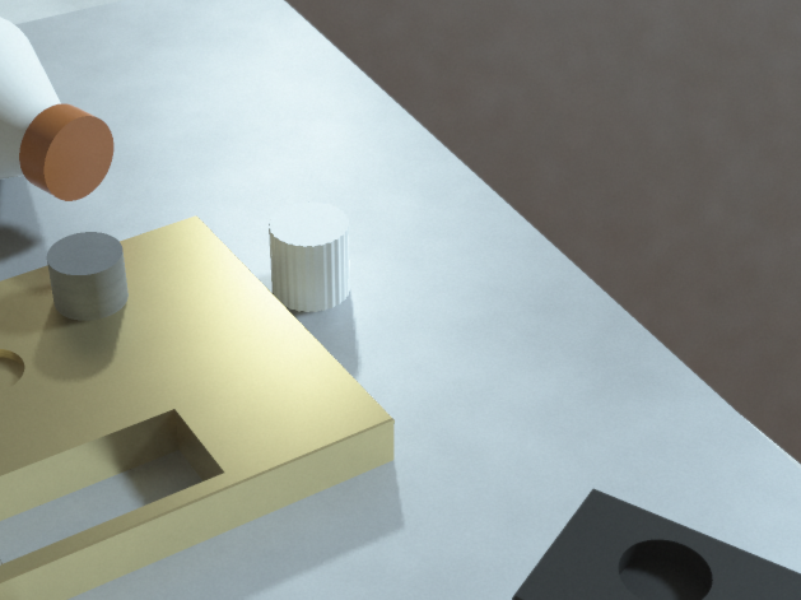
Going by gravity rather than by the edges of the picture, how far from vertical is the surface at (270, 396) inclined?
90 degrees

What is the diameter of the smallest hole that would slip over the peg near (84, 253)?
0.02m

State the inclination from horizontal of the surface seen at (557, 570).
0 degrees

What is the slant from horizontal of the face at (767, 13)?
90 degrees

